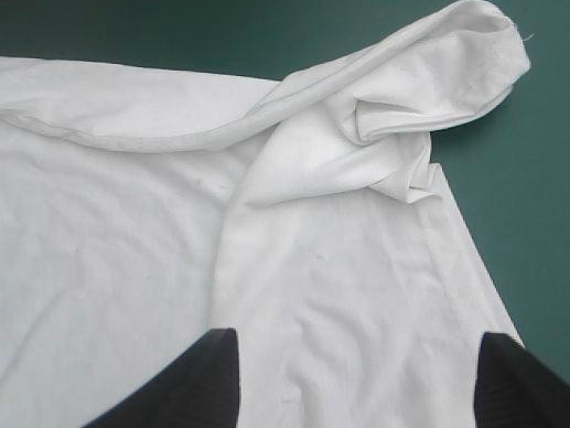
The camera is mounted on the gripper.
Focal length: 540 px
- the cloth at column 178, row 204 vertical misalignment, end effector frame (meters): down by 0.040
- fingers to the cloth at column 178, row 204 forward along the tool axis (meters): 0.237
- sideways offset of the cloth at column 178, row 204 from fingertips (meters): left by 0.116
